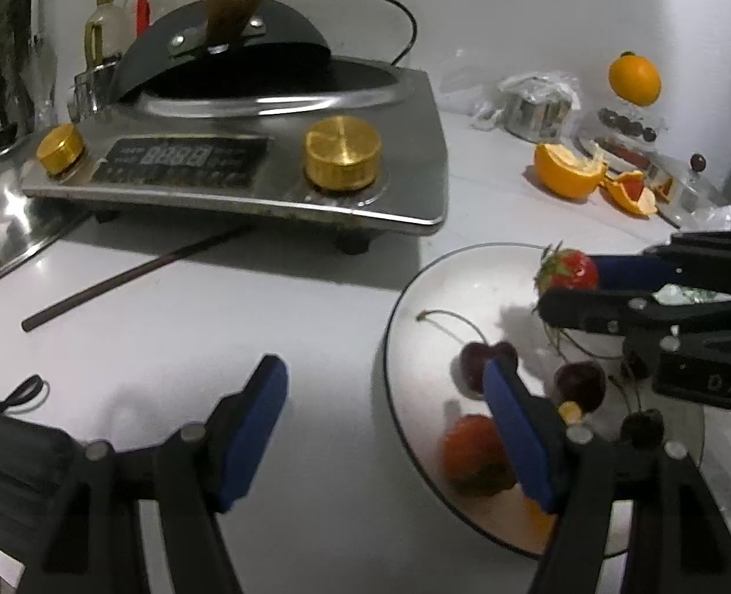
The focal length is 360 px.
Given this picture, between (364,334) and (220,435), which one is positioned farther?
(364,334)

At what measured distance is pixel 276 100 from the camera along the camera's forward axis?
0.22 meters

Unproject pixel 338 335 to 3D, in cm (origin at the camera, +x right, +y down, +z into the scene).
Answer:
(-1.5, 2.1, 19.5)

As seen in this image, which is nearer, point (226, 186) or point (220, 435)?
point (220, 435)

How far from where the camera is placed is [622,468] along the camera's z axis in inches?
2.45

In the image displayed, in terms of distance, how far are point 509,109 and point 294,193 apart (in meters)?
0.48

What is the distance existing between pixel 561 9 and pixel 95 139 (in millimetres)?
704

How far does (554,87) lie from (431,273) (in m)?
0.45

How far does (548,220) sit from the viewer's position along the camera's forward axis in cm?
31.2

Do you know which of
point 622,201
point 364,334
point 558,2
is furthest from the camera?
point 558,2

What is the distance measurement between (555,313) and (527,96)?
450 millimetres

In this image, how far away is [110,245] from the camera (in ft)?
0.75

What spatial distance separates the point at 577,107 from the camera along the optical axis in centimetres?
42.2

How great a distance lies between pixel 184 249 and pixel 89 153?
110mm

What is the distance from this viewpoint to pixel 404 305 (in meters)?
0.17

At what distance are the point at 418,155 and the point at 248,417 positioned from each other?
0.543ft

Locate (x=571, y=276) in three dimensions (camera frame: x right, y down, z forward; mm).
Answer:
(93, -8, 141)

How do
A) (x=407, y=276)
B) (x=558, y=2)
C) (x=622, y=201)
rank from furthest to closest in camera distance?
(x=558, y=2) → (x=622, y=201) → (x=407, y=276)

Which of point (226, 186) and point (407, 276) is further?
point (407, 276)

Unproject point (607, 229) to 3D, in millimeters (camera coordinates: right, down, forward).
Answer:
(264, -70, 319)

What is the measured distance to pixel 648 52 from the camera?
41.2cm

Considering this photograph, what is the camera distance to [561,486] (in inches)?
2.43

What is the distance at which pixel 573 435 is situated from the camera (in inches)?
2.88
